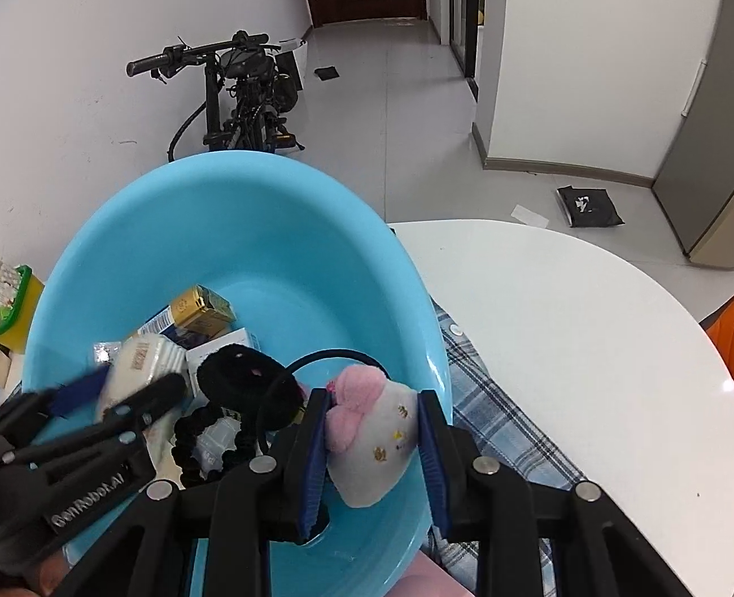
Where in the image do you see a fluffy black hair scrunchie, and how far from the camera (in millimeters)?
(244, 379), 182 millimeters

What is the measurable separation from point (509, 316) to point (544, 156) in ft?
4.664

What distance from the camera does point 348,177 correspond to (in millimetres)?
1490

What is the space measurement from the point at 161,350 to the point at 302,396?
0.089 m

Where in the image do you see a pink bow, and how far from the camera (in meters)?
[357, 392], 0.106 meters

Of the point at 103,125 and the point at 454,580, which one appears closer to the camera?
the point at 454,580

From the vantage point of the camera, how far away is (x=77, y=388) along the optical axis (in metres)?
0.149

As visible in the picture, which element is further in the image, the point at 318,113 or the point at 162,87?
the point at 318,113

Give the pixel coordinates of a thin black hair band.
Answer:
(332, 355)

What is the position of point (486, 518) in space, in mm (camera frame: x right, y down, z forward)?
(26, 47, 61)

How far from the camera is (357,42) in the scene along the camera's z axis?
2.471 metres

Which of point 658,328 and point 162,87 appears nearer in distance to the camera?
point 658,328

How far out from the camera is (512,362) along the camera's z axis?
0.914 feet

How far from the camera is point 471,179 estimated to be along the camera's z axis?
1.419 metres

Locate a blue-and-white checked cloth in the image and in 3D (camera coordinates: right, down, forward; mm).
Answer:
(501,412), at (98, 82, 229)

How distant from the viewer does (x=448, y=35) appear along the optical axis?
2.264 m

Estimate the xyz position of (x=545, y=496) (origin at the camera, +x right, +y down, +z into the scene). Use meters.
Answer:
(0.043, 0.047, 0.066)

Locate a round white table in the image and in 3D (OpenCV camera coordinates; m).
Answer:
(597, 339), at (0.219, 0.037, 0.276)

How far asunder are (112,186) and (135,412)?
1.076 m

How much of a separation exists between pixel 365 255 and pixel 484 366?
151 millimetres

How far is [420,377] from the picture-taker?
142 millimetres

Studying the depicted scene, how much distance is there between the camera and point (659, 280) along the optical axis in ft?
3.481
